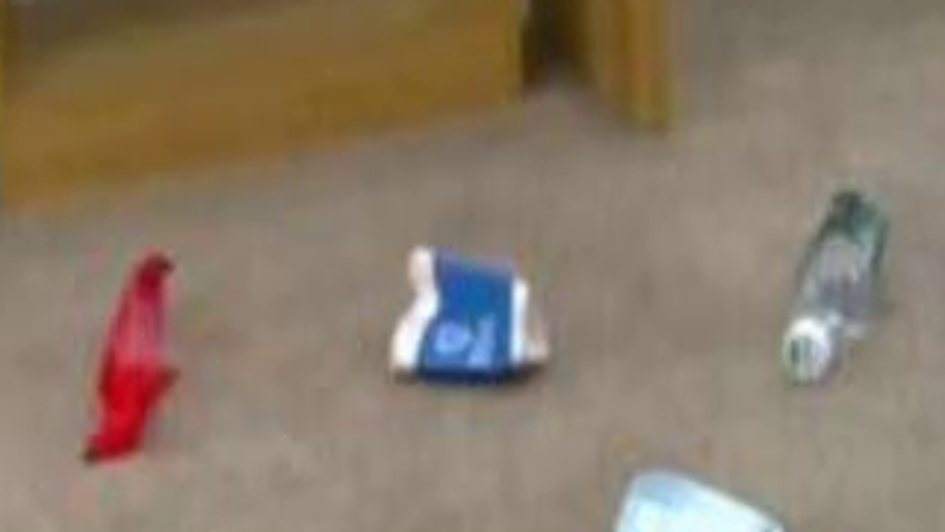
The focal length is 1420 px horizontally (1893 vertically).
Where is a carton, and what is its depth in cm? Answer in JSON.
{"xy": [471, 314], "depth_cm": 108.4}
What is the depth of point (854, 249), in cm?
106.9
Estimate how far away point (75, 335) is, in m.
1.239
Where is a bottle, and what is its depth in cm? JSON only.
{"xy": [831, 288], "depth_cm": 105.1}
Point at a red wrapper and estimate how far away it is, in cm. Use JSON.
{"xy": [134, 359], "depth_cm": 112.9}
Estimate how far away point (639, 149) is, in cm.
140.8
